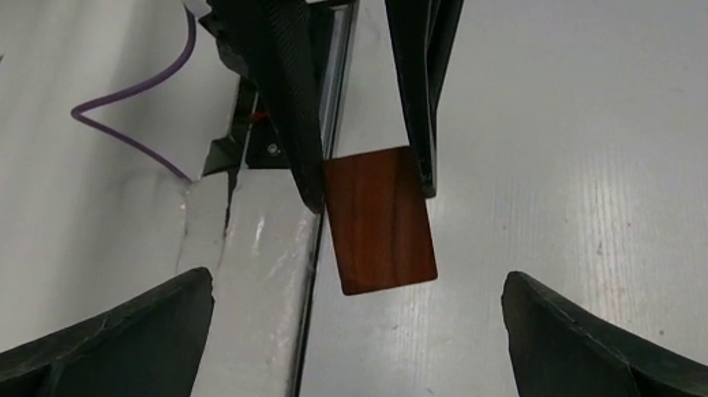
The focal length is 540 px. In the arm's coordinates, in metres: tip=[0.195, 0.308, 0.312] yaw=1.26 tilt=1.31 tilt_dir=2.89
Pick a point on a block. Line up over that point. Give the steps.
Block: at (381, 220)
Going straight down, the gripper lands at: (369, 295)
Offset right in the picture: about 0.006 m
Offset up in the picture: about 0.021 m
Picture right, in the arm's axes = (cos(yaw), sin(yaw)) = (cos(1.26), sin(1.26)) = (0.306, 0.952)
Picture up, in the arm's axes = (-sin(yaw), cos(yaw)) = (-0.952, 0.306)
Move = offset right * picture right + offset up * picture up = 0.006 * (0.306, 0.952) + 0.021 * (-0.952, 0.306) = (-0.018, 0.012) m
Target = tip + move = (0.195, 0.308) + (-0.018, 0.012) = (0.177, 0.320) m
Length of the move = sqrt((-0.018)^2 + 0.012^2) = 0.022 m
Lined up before the move (within 0.02 m)? 0.022 >= 0.02, so no
